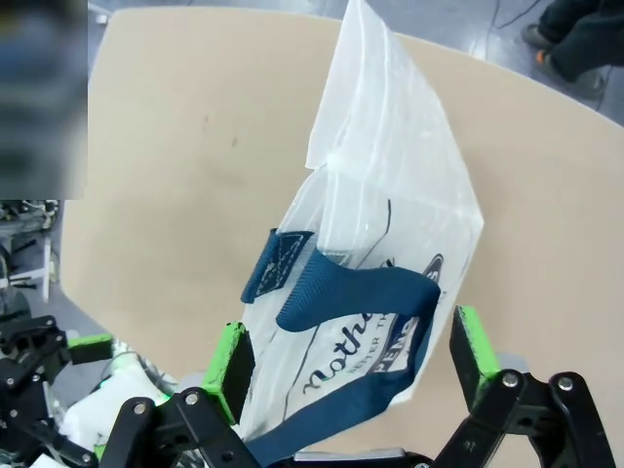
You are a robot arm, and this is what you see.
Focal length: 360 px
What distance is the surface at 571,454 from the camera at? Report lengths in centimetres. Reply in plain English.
The depth of the surface at 571,454 is 6.1cm.
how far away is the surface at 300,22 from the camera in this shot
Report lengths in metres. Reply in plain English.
The depth of the surface at 300,22 is 0.439m.
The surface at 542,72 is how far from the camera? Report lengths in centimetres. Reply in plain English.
The surface at 542,72 appears at a camera distance of 96.8cm.
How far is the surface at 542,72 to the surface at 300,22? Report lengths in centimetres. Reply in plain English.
In the real scene, the surface at 542,72 and the surface at 300,22 are separated by 104.6cm, point to point.
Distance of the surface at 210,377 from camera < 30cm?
Yep.
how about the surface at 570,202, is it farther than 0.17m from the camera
Yep.
